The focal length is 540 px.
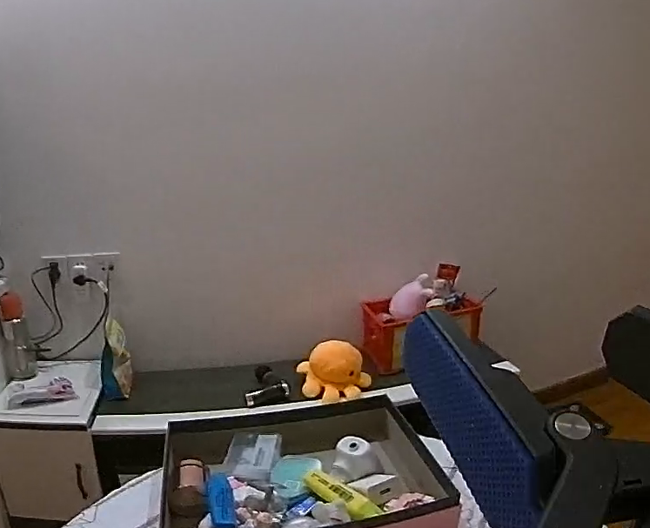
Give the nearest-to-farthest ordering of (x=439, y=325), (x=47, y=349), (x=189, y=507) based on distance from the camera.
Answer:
(x=439, y=325) → (x=189, y=507) → (x=47, y=349)

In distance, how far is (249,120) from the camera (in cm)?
150.6

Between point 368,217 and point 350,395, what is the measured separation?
1.796ft

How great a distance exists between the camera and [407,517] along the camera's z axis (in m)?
0.46

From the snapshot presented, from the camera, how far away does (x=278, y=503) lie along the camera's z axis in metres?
0.51

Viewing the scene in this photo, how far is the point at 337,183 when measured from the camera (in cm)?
160.6

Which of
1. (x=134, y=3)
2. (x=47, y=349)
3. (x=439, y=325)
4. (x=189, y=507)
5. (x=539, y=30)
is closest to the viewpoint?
(x=439, y=325)

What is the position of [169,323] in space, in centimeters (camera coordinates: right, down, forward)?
(-46.2, 18.7, 157.9)

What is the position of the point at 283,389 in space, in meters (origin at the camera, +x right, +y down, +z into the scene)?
(-0.098, 0.335, 1.410)

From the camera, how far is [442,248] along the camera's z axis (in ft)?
5.70

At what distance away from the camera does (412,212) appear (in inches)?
66.34

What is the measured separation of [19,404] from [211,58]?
1120 millimetres

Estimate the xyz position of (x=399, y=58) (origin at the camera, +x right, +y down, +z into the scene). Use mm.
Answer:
(254, -617, 1577)

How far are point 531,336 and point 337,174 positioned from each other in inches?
38.47

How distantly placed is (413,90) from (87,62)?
1.00 metres

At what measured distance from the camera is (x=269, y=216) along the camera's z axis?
157.8 cm

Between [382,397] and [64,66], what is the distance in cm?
129.3

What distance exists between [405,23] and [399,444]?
134.6 cm

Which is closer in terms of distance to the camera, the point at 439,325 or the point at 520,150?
the point at 439,325

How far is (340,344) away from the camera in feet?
4.78

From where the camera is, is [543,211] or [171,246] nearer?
[171,246]

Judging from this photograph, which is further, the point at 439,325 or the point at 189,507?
the point at 189,507

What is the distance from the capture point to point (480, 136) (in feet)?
5.55
